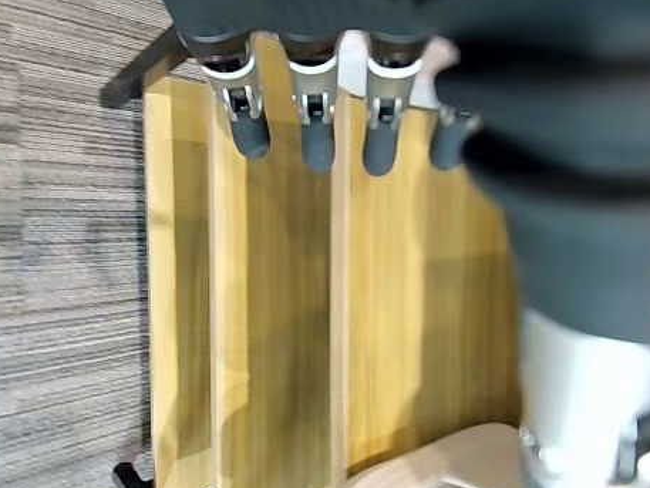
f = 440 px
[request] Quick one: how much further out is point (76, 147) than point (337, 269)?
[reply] 0.303 m
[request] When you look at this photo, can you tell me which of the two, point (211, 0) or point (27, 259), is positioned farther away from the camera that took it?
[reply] Point (27, 259)
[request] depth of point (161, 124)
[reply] 0.549 m
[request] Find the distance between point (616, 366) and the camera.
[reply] 0.066 m
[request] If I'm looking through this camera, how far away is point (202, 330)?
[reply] 0.582 m
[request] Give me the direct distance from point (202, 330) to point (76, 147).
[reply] 0.275 m
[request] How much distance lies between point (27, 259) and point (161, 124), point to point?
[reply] 0.222 m
